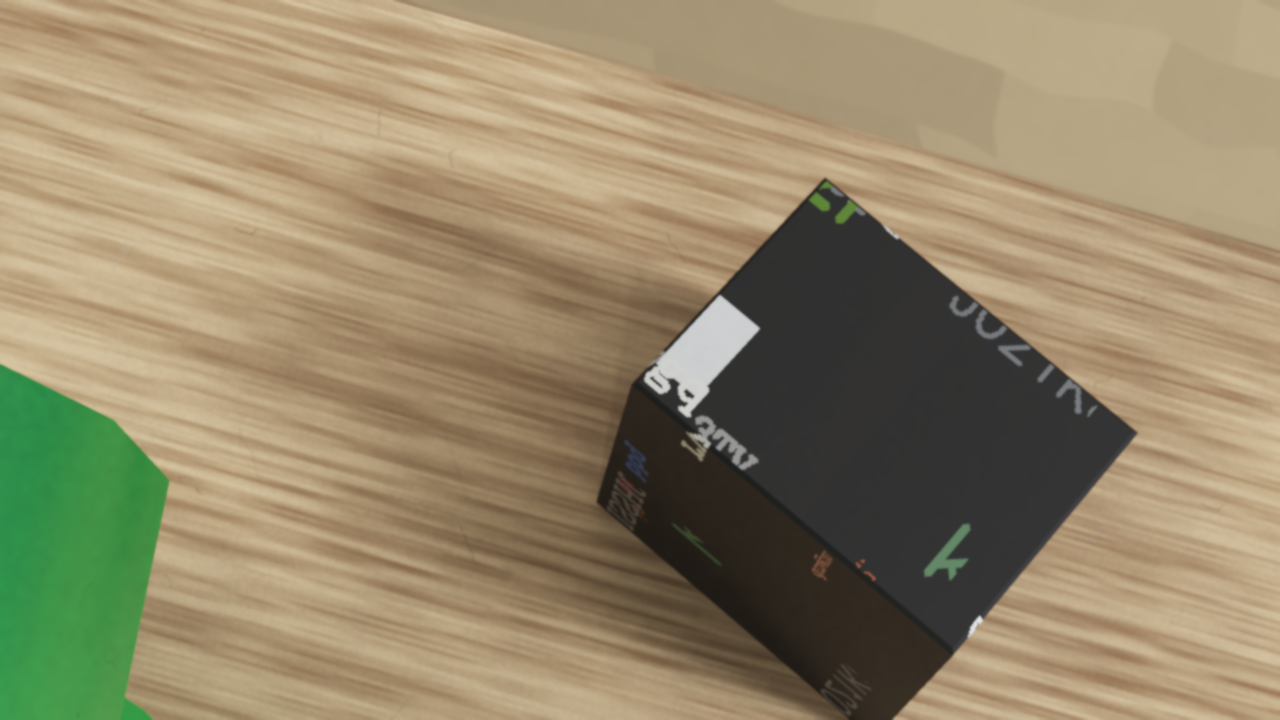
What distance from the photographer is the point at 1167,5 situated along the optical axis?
1349mm

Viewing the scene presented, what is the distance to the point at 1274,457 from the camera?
497 mm

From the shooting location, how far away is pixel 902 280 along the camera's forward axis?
1.397ft

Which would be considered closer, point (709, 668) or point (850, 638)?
point (850, 638)

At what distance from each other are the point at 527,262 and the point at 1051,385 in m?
0.120

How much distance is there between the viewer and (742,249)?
0.500 metres

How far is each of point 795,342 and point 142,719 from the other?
12.8 centimetres

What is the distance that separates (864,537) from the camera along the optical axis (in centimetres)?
40.9

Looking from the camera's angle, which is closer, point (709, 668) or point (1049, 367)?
point (1049, 367)

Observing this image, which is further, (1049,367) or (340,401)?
(340,401)

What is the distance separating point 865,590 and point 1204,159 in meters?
0.956

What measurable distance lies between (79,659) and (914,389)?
189 mm

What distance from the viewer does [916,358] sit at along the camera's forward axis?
42.1 centimetres

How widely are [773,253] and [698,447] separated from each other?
0.037m

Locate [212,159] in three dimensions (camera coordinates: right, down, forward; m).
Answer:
(-0.085, -0.040, 0.495)

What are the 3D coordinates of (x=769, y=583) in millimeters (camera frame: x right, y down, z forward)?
(23, 40, 442)

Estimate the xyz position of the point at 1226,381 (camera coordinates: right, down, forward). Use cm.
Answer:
(11.8, 0.4, 50.2)

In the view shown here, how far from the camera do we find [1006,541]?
412 mm

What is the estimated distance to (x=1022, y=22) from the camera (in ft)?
4.383

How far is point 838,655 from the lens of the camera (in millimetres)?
445

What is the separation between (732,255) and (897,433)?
3.67 inches
